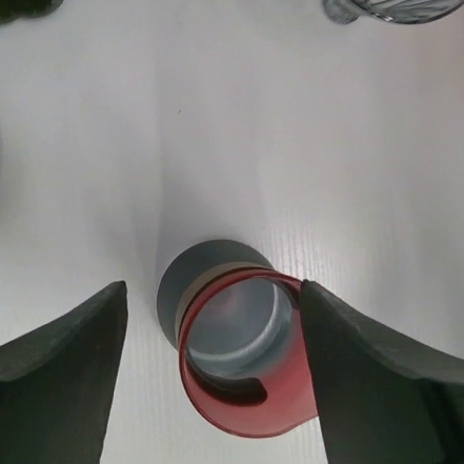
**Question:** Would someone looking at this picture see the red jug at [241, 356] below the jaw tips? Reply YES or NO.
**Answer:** YES

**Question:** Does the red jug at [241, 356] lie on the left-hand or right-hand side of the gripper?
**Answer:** right

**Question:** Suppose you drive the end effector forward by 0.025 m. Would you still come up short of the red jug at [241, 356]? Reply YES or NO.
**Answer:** YES

